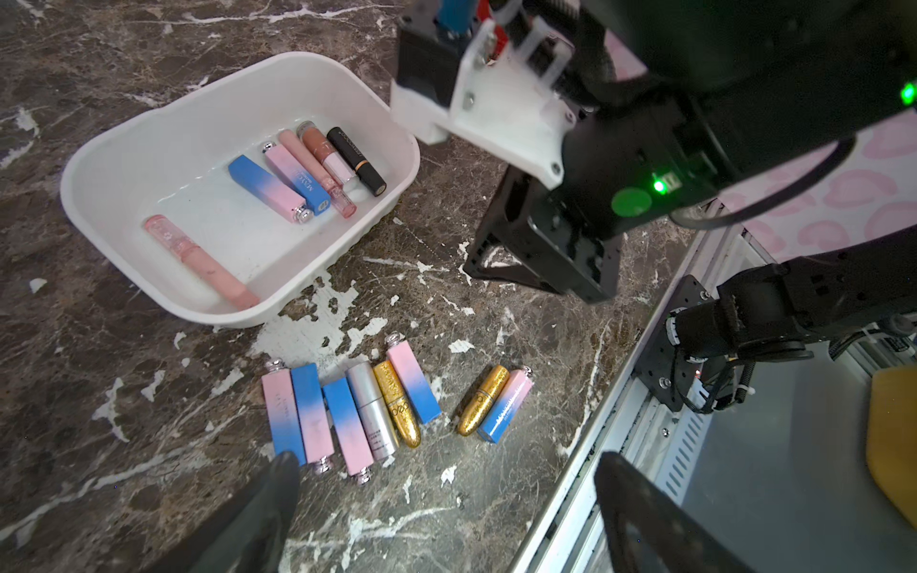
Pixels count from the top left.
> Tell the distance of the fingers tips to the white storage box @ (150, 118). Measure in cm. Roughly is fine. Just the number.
31
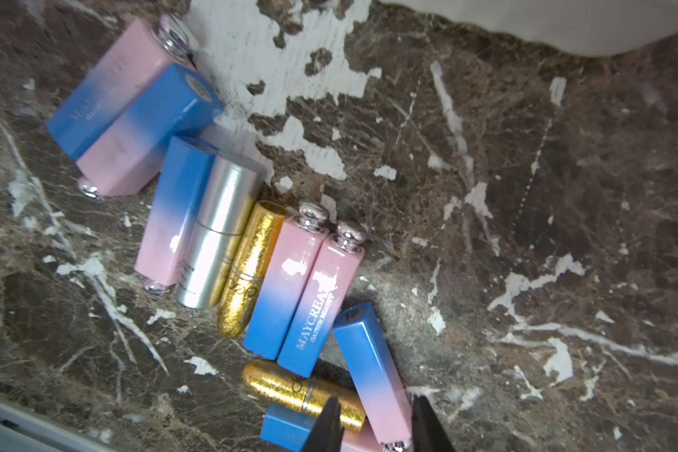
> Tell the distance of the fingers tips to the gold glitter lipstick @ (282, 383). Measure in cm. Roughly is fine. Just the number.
8
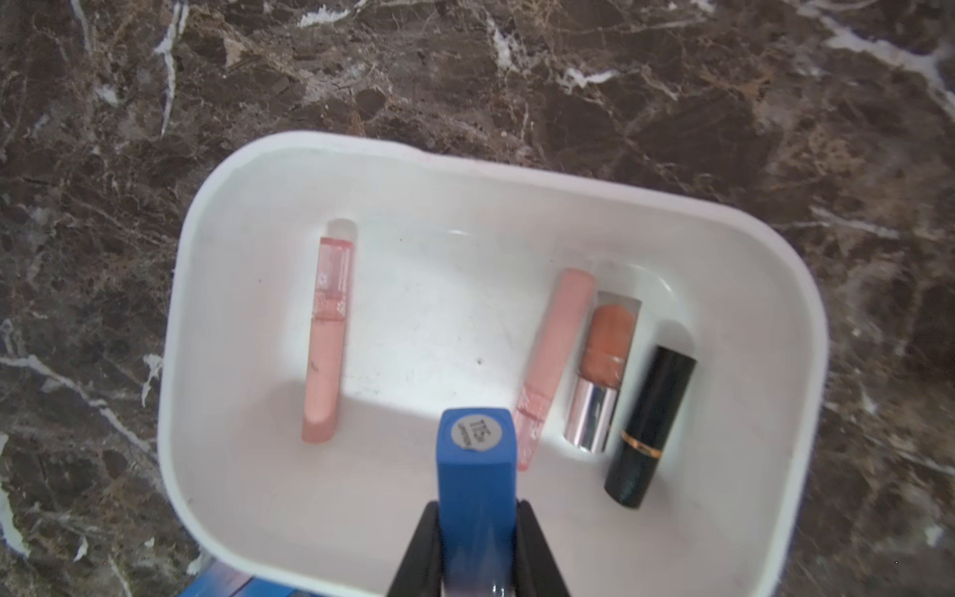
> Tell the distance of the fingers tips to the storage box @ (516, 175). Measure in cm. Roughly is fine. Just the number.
10
